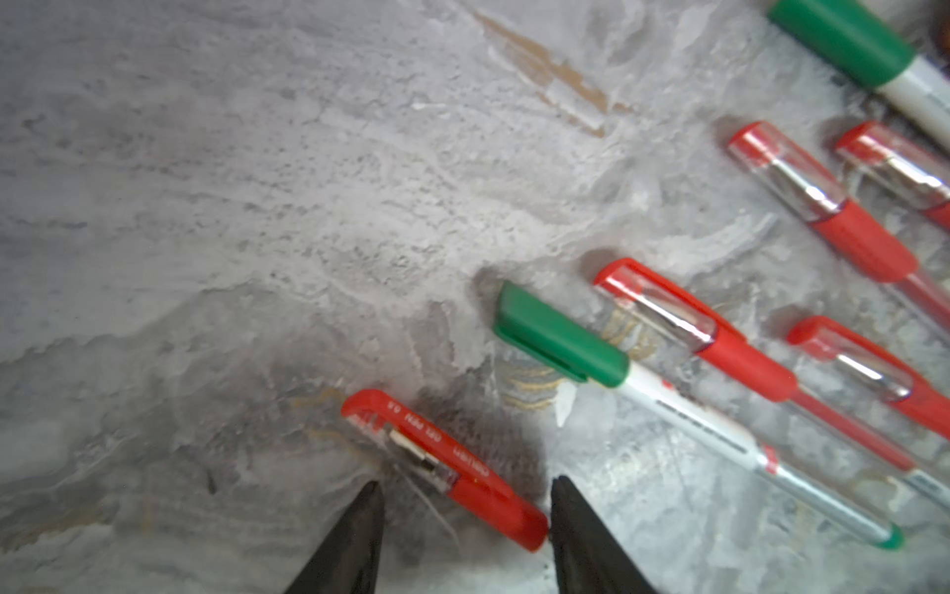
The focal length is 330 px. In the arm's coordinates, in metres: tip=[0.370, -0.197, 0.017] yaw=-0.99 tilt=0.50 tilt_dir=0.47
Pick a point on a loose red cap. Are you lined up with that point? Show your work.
Loose red cap: at (442, 468)
Where the gripper would land: (462, 499)
Gap right in the picture ≈ -0.005 m
Gap up in the picture ≈ 0.008 m
Picture right, in the arm's axes = (cos(yaw), sin(yaw)) = (cos(-0.99), sin(-0.99)) = (0.549, -0.836)
Picture up, in the arm's axes = (-sin(yaw), cos(yaw)) = (0.836, 0.549)
Move = gap right * picture right + gap up * picture up = -0.005 * (0.549, -0.836) + 0.008 * (0.836, 0.549) = (0.004, 0.009) m
Target = tip + move = (0.370, -0.197) + (0.004, 0.009) = (0.374, -0.188) m
Length of the move = sqrt(0.004^2 + 0.009^2) = 0.010 m
Lined up (within 0.02 m)? 0.010 < 0.02, so yes
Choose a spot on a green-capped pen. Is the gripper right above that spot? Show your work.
Green-capped pen: at (560, 344)
Where the gripper would land: (462, 499)
Gap right in the picture ≈ 0.028 m
Gap up in the picture ≈ 0.040 m
Picture right, in the arm's axes = (cos(yaw), sin(yaw)) = (cos(-0.99), sin(-0.99)) = (0.549, -0.836)
Picture up, in the arm's axes = (-sin(yaw), cos(yaw)) = (0.836, 0.549)
Move = gap right * picture right + gap up * picture up = 0.028 * (0.549, -0.836) + 0.040 * (0.836, 0.549) = (0.049, -0.001) m
Target = tip + move = (0.370, -0.197) + (0.049, -0.001) = (0.419, -0.198) m
Length of the move = sqrt(0.049^2 + (-0.001)^2) = 0.049 m
Lined up (within 0.02 m)? 0.049 >= 0.02, so no
